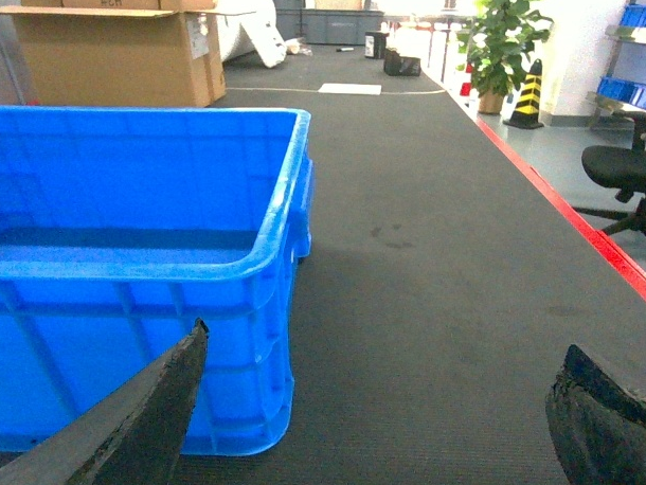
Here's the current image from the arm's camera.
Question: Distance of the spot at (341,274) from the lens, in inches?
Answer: 20.0in.

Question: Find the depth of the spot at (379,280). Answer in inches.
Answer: 19.6in.

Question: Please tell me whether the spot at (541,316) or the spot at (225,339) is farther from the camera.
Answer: The spot at (541,316).

